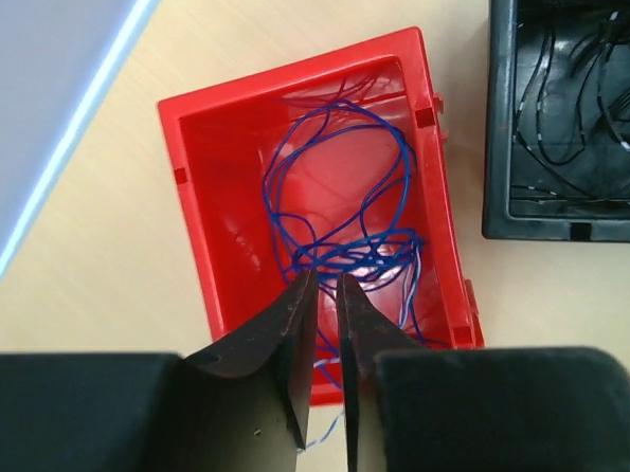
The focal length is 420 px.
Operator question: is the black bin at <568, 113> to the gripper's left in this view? No.
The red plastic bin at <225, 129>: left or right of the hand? Left.
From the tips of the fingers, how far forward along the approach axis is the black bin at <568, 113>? 100 mm.
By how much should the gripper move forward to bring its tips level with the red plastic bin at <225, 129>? 90 mm.
